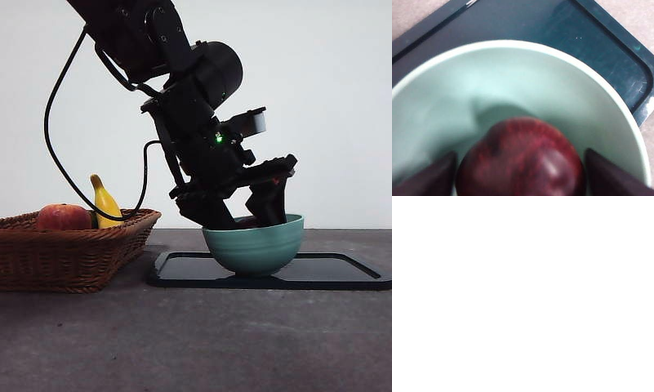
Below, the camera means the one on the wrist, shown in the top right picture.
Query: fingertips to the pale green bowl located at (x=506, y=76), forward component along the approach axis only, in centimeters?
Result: Around 3.2 centimeters to go.
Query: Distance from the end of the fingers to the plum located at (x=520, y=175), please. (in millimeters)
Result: The gap is 32 millimeters.
